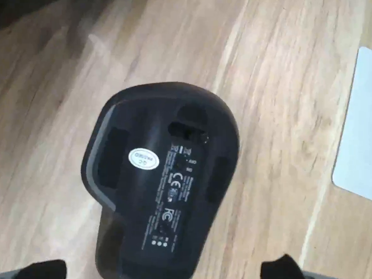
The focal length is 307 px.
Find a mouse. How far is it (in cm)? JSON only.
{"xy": [156, 184], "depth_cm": 15.8}
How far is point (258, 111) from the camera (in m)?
0.215
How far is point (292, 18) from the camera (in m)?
0.227
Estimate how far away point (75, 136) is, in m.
0.205
